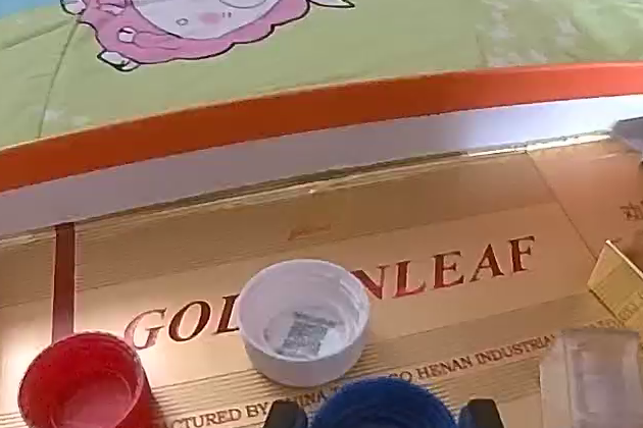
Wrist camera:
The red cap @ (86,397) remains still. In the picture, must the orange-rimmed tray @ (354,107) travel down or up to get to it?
down
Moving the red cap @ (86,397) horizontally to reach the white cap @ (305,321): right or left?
right
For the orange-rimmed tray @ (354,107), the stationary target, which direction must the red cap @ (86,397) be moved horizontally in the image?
right
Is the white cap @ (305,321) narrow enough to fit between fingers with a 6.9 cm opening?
Yes
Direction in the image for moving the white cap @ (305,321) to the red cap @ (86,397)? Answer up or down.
down
